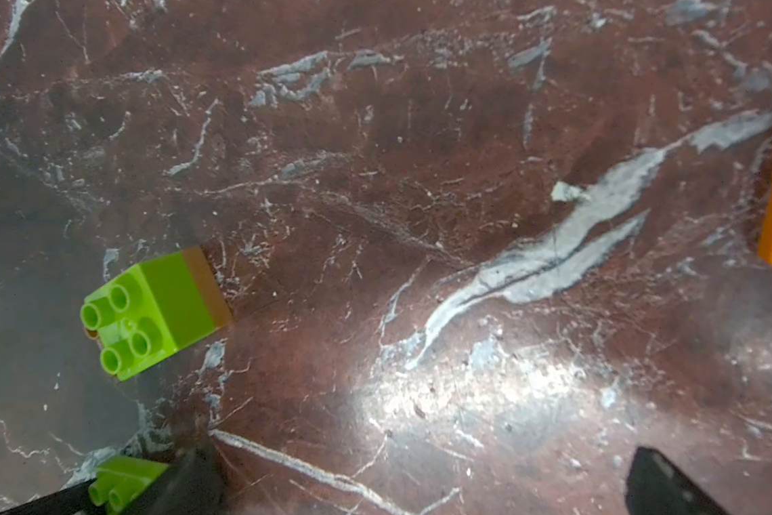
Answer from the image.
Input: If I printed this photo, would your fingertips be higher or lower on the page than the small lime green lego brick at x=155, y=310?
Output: lower
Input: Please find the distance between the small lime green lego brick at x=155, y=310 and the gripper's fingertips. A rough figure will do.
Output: about 111 mm
